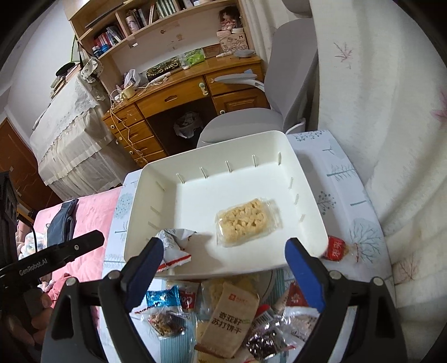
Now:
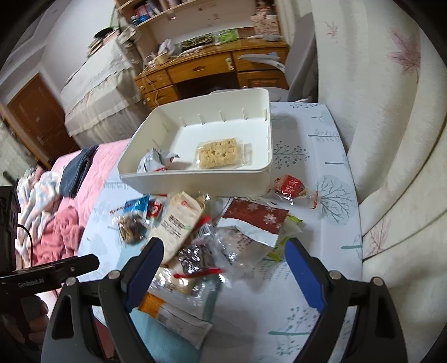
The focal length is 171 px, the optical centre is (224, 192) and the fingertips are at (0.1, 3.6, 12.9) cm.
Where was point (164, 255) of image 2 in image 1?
[228, 349]
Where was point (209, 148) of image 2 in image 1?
[232, 217]
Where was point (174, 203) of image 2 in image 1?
[218, 297]
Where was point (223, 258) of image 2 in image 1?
[294, 338]
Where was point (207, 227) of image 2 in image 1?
[267, 314]
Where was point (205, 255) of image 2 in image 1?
[275, 340]
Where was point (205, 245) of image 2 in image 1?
[272, 332]
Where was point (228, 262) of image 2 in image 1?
[301, 340]
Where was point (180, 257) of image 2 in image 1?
[248, 348]
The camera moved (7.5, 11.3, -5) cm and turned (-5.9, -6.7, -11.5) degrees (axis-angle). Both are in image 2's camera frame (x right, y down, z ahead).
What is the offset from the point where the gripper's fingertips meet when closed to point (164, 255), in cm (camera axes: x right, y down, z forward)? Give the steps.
In image 1: (228, 349)
Lens distortion: too large to triangulate
Depth: about 24.2 cm
Right of the camera: about -9.2 cm
Down from the camera: about 9.8 cm
Offset = (right, down, depth) - fingertips = (-9.2, 9.8, 24.2) - (0.1, 3.6, 12.9) = (-9.3, 6.2, 11.3) cm
If I closed now, would that point be between the fingertips? no
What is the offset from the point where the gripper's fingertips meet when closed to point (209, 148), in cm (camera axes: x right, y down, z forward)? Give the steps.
In image 1: (232, 217)
Lens distortion: small
With the camera's turn undone = (232, 217) rotated by (5.9, 6.7, 11.5) degrees = (249, 203)
Shift in y = 203 - 148 = 55 px
Pixels from centre = 203 - 192 = 11 px
Depth = (focal length * move down - pixels from centre * move ahead) / shift = (171 * 11.3 - 11 * (-5)) / 55 = (1932.3 - (-55)) / 55 = 1987.3 / 55 = 36.1 cm
Right of the camera: about -3.2 cm
Down from the camera: about -9.5 cm
Offset = (right, down, depth) - fingertips = (-3.2, -9.5, 36.1) - (0.1, 3.6, 12.9) = (-3.3, -13.1, 23.2) cm
If I closed now, would that point be between the fingertips? no
